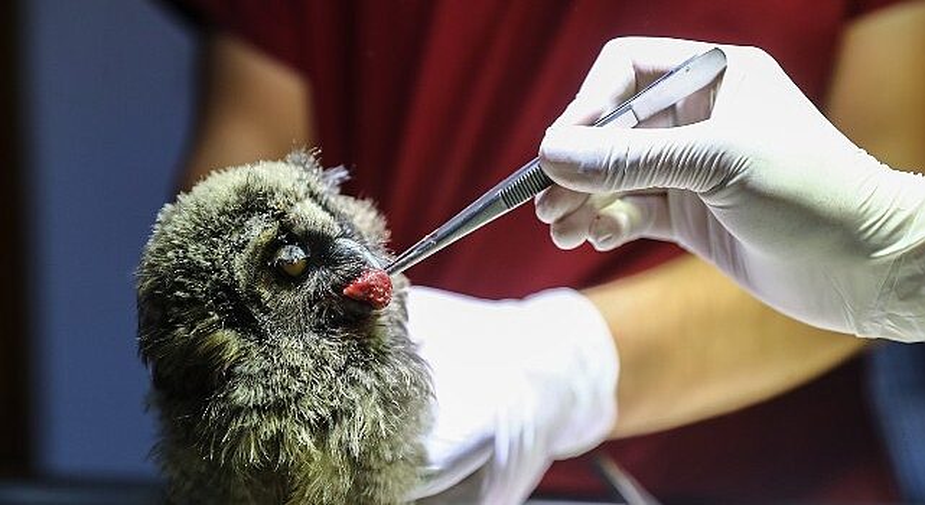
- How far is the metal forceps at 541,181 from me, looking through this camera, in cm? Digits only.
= 44.6
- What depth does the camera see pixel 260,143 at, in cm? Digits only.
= 53.1
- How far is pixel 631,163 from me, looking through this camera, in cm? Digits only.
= 43.7
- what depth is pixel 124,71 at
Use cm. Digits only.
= 60.4
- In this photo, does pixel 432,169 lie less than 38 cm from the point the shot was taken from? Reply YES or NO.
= NO
